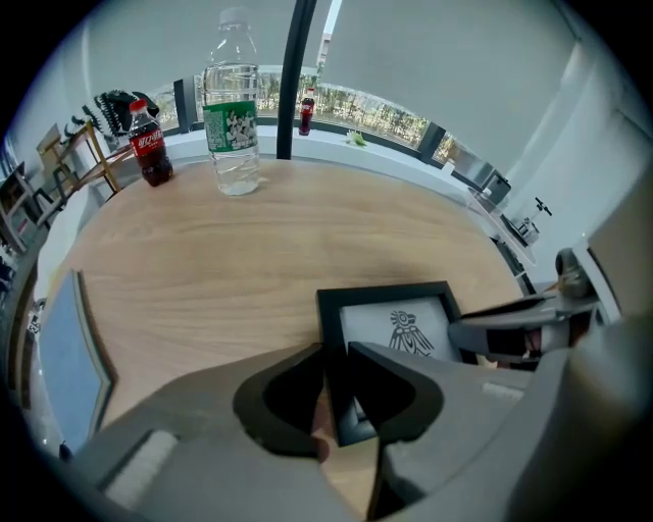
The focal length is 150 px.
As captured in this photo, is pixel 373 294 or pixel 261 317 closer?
pixel 261 317

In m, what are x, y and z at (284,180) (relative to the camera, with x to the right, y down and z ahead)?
(-0.074, -0.132, 0.223)

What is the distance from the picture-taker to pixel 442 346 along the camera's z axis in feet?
0.406

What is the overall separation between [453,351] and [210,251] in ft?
0.895

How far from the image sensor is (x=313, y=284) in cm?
13.4

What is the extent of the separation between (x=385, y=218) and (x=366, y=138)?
1.018 m

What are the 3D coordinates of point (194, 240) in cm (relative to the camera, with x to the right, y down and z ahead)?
(-14.5, -2.5, 13.1)

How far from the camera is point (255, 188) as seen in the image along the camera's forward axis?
19.5 cm

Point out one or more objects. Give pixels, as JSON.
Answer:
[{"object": "cola bottle", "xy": [149, 142]}, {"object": "clear water bottle", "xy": [231, 112]}]

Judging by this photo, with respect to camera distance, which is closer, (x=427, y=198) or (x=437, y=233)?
(x=437, y=233)

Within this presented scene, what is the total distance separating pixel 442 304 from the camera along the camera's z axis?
14.7 cm

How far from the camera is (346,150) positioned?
26.97 inches

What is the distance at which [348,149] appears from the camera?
680 mm

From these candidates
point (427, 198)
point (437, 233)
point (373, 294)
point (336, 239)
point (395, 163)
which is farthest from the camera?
point (395, 163)

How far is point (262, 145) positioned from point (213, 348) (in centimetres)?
89.6

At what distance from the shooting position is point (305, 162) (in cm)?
28.1

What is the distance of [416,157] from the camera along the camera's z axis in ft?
3.066

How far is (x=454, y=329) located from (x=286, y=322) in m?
0.163
